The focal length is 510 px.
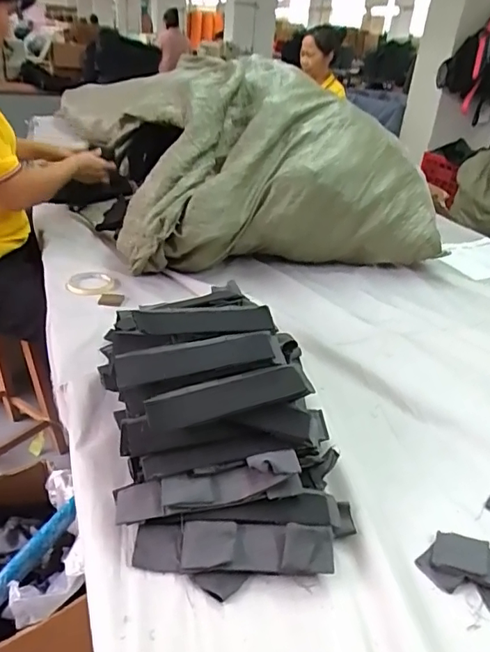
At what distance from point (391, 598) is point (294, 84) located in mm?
1079

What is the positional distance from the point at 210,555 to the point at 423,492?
27.8 cm

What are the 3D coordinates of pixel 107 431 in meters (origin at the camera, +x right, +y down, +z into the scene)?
(-0.177, 0.136, 0.656)

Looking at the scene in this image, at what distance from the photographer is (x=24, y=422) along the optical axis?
166.1cm

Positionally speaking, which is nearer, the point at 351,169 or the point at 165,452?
the point at 165,452

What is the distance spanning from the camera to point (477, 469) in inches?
25.92

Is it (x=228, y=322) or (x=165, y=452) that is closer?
(x=165, y=452)

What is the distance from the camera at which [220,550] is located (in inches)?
19.79

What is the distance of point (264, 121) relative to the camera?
1.106m

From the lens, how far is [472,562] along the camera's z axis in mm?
512

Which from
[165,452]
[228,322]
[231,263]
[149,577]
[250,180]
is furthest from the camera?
[231,263]

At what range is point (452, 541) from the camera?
1.773ft

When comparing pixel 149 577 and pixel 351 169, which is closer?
pixel 149 577

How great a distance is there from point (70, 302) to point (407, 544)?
72.7 centimetres

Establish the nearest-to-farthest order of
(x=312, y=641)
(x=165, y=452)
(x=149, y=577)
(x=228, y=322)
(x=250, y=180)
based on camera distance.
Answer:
1. (x=312, y=641)
2. (x=149, y=577)
3. (x=165, y=452)
4. (x=228, y=322)
5. (x=250, y=180)

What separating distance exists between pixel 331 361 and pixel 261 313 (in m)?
0.208

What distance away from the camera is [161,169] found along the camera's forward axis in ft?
3.366

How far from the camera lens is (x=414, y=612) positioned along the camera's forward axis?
0.492m

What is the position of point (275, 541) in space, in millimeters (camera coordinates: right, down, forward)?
(31, 218, 515)

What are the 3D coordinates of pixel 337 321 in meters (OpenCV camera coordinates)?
(0.176, -0.009, 0.969)

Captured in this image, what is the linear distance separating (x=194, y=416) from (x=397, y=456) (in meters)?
0.282

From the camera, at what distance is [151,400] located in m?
0.550

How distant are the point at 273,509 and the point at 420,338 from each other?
0.532 metres
